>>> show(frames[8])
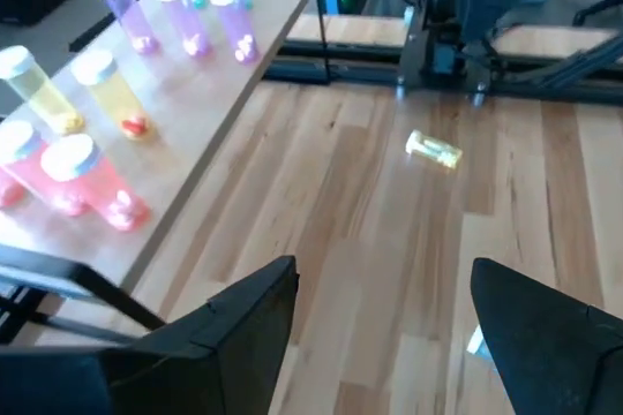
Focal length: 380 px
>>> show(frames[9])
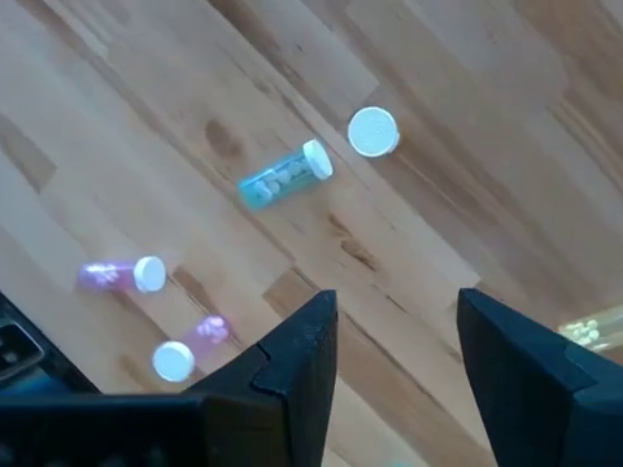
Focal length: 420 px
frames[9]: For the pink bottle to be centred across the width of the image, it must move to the right.
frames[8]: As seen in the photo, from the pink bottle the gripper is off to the right.
